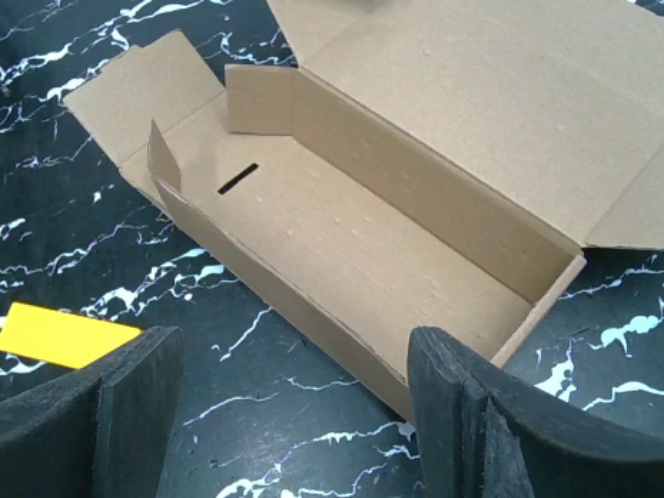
| lens-to-point at (x=175, y=45) distance (mm) | 351 |
| the point at (x=168, y=216) z distance from camera (mm) | 335 |
| viewer distance to the point at (x=304, y=189) (mm) | 323 |
| distance from the point at (x=638, y=309) to the point at (x=626, y=451) (mm) | 239 |
| the point at (x=626, y=451) depth value (mm) | 66 |
| the point at (x=367, y=116) depth (from camera) (mm) | 289 |
